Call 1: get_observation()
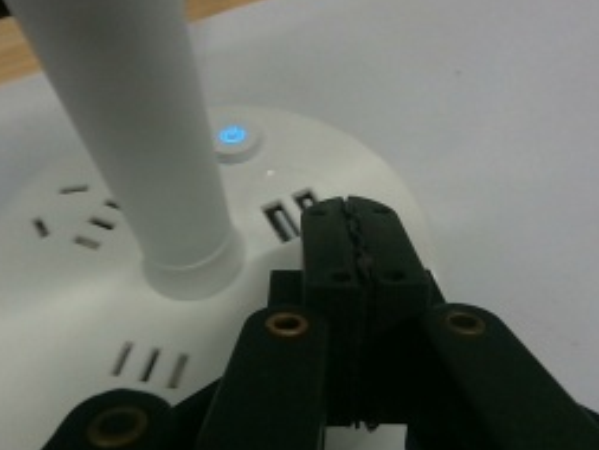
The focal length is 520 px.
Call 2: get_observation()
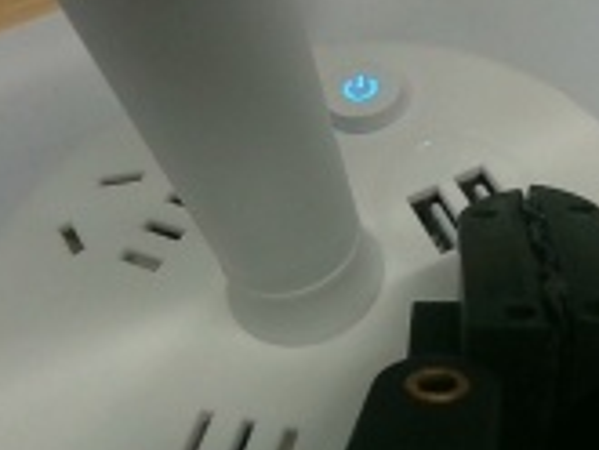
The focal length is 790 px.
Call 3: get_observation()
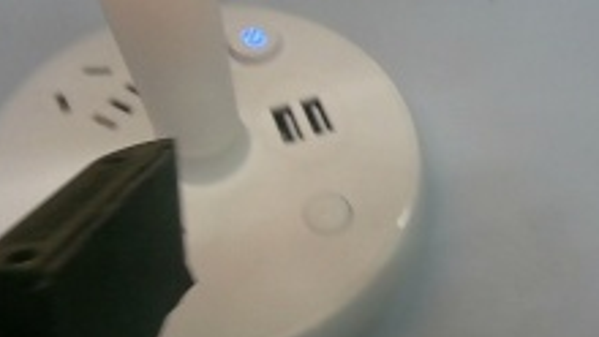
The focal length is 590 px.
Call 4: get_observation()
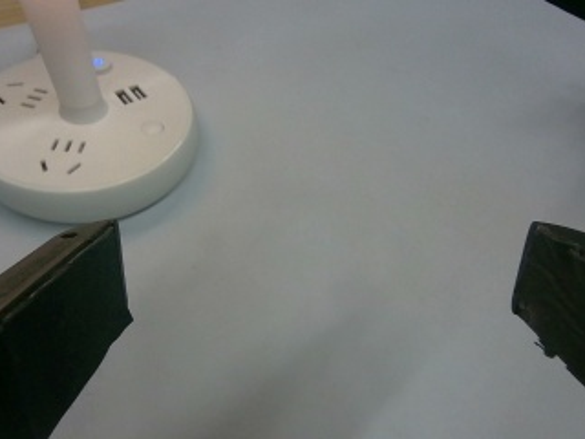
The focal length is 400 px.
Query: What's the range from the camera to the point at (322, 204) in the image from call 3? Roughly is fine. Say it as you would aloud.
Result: Fifteen centimetres.
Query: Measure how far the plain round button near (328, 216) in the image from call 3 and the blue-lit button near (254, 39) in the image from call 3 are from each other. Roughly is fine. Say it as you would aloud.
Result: Six centimetres.
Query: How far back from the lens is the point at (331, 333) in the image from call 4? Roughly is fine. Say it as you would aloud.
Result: Nineteen centimetres.
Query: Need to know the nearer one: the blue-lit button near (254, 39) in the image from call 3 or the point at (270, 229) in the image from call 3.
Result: The point at (270, 229) in the image from call 3.
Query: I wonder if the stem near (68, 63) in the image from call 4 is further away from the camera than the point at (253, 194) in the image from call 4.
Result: No.
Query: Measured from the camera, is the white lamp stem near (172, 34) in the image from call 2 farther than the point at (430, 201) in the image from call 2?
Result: No.
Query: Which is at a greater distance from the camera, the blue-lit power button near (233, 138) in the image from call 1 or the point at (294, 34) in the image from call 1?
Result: The point at (294, 34) in the image from call 1.
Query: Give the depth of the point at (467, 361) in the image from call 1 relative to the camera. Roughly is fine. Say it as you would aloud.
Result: Six centimetres.
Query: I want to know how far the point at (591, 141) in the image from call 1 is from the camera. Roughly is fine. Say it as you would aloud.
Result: Nineteen centimetres.
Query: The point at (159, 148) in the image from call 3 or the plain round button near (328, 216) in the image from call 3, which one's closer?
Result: The point at (159, 148) in the image from call 3.
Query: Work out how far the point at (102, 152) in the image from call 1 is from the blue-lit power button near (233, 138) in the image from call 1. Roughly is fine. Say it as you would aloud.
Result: Six centimetres.
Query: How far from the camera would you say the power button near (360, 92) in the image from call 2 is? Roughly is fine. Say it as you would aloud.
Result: Fifteen centimetres.
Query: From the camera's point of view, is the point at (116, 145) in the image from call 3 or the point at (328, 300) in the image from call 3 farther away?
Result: The point at (116, 145) in the image from call 3.
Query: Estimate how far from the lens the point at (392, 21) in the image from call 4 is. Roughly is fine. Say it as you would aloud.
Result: Thirty-nine centimetres.
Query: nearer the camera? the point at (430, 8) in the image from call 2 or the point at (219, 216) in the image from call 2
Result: The point at (219, 216) in the image from call 2.
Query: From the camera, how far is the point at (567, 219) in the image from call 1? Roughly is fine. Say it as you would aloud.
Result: Sixteen centimetres.
